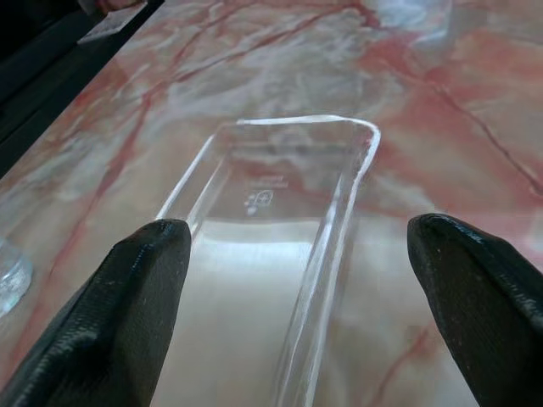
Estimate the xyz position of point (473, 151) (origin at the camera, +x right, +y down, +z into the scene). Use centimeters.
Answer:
(10.3, -2.6, 17.7)

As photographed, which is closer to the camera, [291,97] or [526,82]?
[526,82]

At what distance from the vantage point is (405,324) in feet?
0.428

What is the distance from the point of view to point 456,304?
7.8cm

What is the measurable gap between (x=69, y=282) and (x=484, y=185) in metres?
0.230

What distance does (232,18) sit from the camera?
0.442 metres

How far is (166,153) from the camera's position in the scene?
0.266 metres

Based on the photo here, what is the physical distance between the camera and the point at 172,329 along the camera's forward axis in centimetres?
8.7

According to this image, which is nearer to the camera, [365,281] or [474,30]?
[365,281]

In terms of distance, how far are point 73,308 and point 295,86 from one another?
0.807 feet

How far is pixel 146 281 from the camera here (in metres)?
0.068

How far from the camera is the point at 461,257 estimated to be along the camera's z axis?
2.96 inches

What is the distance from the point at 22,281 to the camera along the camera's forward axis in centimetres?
21.0

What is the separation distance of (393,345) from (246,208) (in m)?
0.105

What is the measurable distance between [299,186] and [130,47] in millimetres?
433

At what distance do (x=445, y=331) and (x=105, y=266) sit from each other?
0.260ft

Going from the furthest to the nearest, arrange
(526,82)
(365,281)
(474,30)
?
1. (474,30)
2. (526,82)
3. (365,281)

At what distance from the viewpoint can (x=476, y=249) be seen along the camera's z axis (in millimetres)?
72

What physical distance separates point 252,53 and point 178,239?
298 mm

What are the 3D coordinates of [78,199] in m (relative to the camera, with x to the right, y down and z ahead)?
(-0.148, -0.002, 0.262)

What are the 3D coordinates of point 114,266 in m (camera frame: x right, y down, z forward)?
(-0.032, 0.013, 0.069)

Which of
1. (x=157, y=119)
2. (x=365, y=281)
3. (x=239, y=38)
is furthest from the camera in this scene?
(x=239, y=38)

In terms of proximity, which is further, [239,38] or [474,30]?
[239,38]
